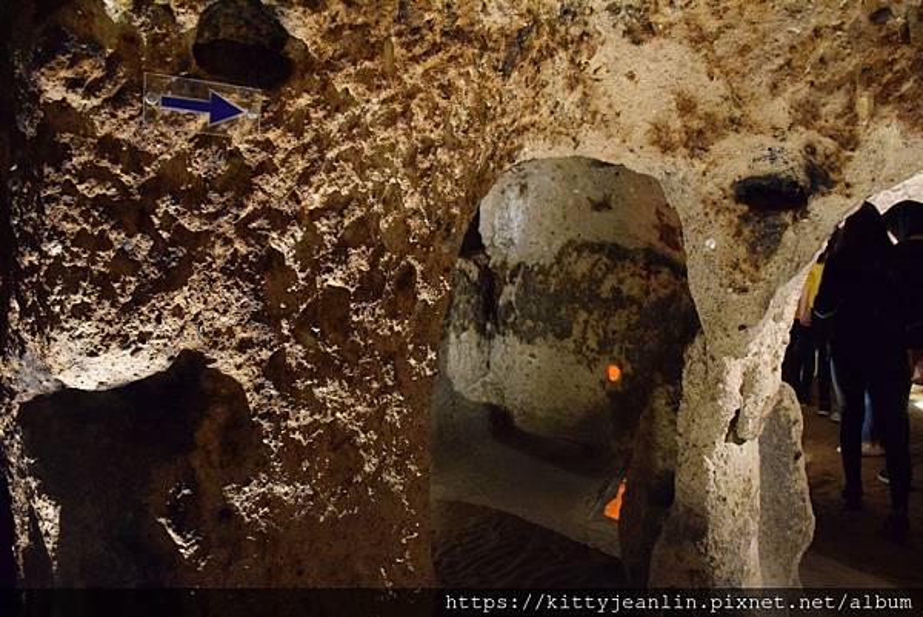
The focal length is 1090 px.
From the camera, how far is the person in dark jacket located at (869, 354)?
16.3 ft
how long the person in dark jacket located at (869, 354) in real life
4.8 ft
